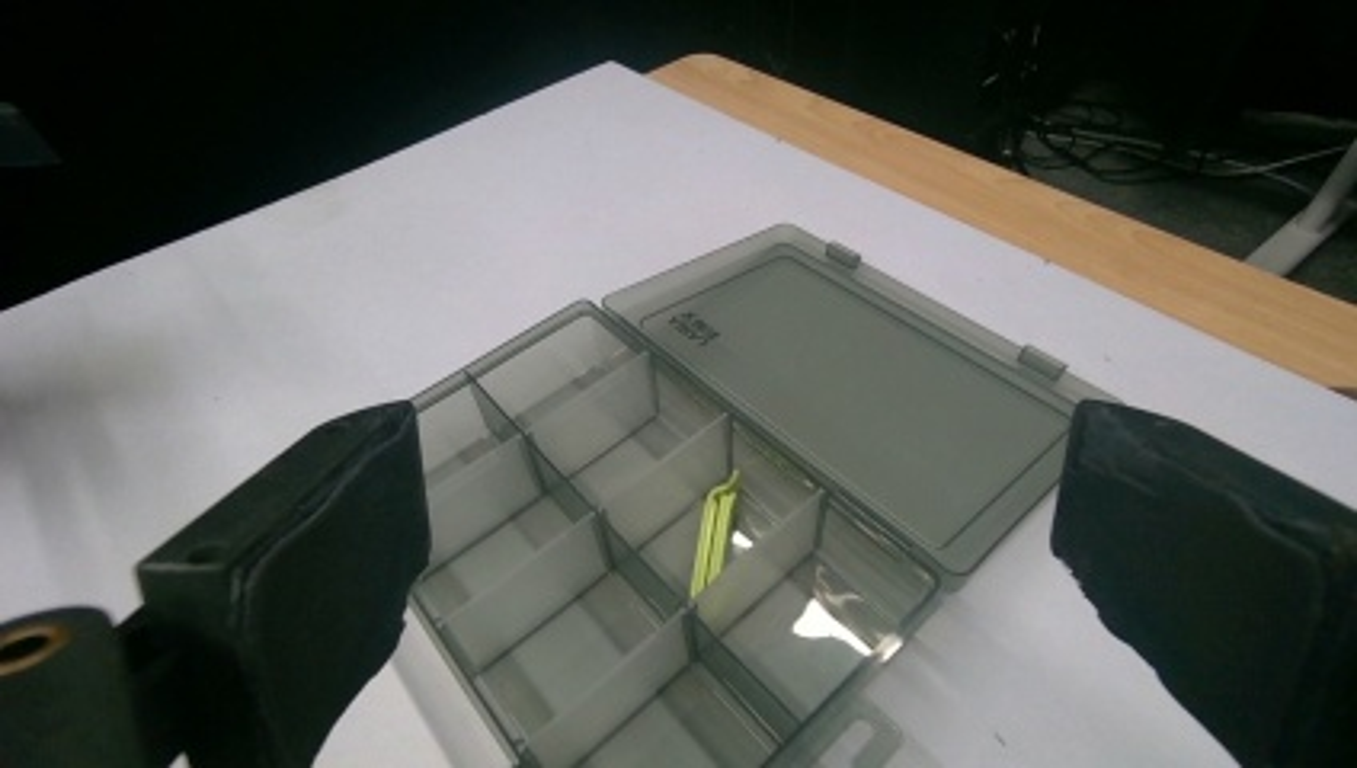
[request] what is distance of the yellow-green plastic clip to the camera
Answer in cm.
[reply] 27.7 cm
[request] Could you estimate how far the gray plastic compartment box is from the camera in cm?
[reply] 28.3 cm
